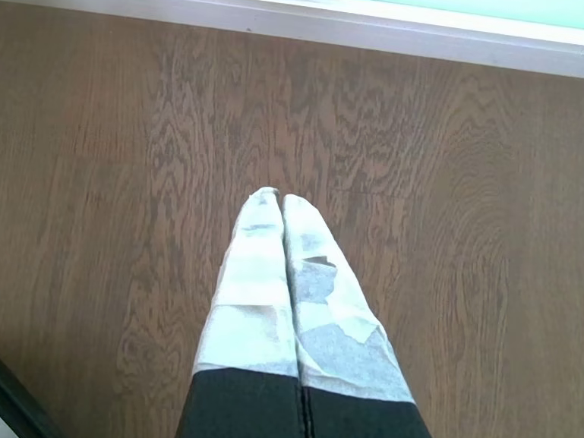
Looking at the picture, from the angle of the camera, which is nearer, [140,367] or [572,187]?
[140,367]

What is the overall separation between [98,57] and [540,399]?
806 mm

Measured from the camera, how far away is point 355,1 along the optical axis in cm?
68.0

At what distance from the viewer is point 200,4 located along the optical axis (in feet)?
2.265

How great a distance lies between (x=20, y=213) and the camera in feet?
2.096

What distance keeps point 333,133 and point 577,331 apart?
1.490 ft

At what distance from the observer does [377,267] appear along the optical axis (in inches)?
27.94

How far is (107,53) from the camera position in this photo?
0.701 meters

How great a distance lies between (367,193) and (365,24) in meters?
0.243

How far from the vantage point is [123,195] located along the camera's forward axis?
66.8 centimetres

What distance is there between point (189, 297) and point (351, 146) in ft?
1.061

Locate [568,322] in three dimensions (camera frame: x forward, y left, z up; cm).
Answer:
(74.4, -39.6, -15.0)

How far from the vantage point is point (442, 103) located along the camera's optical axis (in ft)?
2.530

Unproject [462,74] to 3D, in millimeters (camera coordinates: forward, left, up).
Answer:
(785, -258, 220)

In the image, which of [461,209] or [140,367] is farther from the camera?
[461,209]

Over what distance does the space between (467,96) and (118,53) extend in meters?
0.531

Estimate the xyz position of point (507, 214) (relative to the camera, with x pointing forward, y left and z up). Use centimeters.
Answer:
(75.7, -31.5, 0.6)

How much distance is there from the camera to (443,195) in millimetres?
745

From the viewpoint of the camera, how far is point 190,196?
684 mm

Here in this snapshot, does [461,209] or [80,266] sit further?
[461,209]

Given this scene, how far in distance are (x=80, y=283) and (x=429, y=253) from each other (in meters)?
0.495
